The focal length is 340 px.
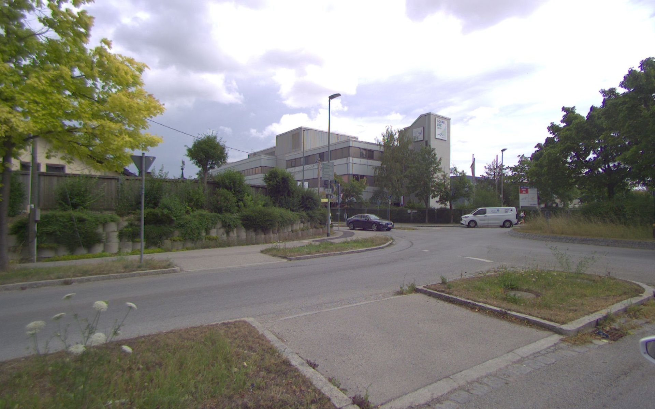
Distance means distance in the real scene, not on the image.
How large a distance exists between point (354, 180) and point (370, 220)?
1840cm

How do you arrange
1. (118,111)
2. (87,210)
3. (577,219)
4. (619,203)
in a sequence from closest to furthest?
(118,111) < (87,210) < (619,203) < (577,219)

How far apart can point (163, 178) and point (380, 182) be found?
129ft

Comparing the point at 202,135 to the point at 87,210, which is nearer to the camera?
the point at 87,210

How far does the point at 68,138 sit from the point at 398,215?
37.4 metres

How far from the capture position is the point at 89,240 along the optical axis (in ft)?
41.7

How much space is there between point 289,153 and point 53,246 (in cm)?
5880

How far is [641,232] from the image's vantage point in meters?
14.2

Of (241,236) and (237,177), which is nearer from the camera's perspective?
(241,236)

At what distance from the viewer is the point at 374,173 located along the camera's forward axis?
52.5 meters

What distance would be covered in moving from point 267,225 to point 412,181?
84.3ft

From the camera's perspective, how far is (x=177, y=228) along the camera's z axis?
14.7m

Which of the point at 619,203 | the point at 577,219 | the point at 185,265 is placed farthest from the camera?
the point at 577,219

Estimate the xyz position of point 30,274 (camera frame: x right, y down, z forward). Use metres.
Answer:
(-6.22, 1.36, 6.98)

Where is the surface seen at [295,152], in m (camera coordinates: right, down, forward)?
(-7.02, -10.52, 67.69)

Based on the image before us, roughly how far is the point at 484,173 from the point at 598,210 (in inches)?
2157

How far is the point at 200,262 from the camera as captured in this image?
30.9 feet

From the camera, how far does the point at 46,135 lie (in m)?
7.82

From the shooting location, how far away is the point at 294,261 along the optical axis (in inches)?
387

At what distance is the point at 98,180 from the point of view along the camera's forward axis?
1518 cm

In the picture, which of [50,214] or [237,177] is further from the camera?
[237,177]

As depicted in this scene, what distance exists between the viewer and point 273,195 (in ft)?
69.6

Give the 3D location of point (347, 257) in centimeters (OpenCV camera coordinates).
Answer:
(56, 152, 1061)
